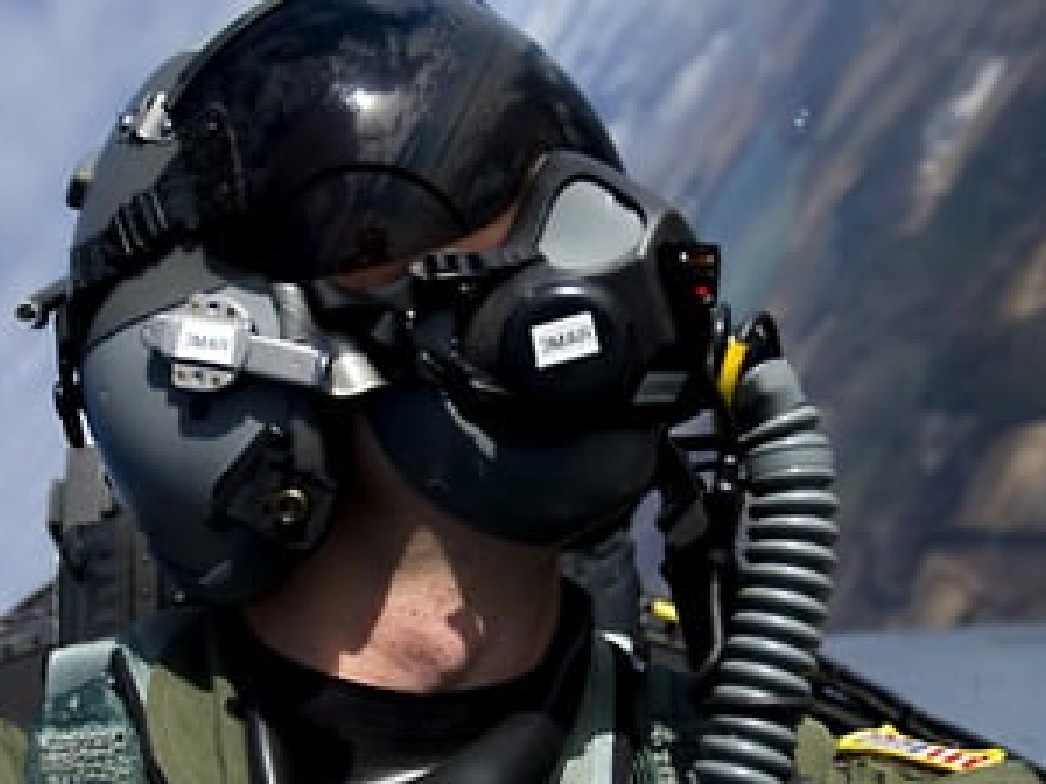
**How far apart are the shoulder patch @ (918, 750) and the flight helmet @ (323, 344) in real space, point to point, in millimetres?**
383 mm

